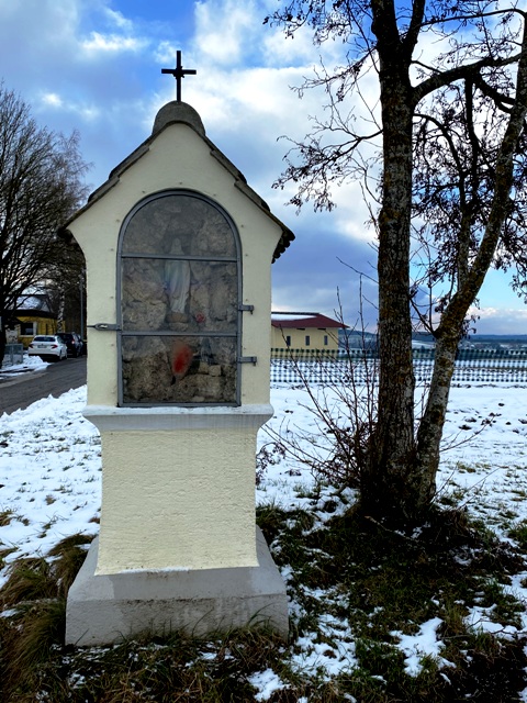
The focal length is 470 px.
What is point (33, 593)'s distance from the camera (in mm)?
2998

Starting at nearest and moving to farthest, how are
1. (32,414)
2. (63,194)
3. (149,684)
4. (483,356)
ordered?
(149,684), (32,414), (483,356), (63,194)

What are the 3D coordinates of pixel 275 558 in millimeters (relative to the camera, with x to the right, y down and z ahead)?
(85, 1531, 3482)

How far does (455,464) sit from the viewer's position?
6.13 meters

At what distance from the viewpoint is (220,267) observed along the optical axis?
8.85 ft

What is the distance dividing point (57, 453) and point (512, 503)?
5.55m

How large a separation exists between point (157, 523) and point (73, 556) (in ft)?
3.45

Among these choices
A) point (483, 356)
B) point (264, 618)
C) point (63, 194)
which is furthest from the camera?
point (63, 194)

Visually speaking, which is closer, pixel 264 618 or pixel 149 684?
pixel 149 684

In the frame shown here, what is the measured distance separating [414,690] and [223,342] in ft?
6.55

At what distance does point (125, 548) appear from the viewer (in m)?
2.72

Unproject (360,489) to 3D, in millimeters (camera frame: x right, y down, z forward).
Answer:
(823, 1166, 3984)

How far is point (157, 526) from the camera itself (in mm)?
2727

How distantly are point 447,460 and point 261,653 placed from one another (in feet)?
15.0

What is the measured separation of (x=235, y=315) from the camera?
8.94ft

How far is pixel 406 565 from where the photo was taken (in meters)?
3.31

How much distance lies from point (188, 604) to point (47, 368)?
21673 mm

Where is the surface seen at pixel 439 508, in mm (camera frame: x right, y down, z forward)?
(1502, 1333, 4012)

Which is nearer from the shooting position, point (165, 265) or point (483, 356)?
point (165, 265)

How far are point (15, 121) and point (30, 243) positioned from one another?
4.86 metres

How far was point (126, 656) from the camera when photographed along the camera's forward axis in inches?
97.3

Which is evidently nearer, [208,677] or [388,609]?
[208,677]

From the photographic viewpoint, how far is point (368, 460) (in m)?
3.92
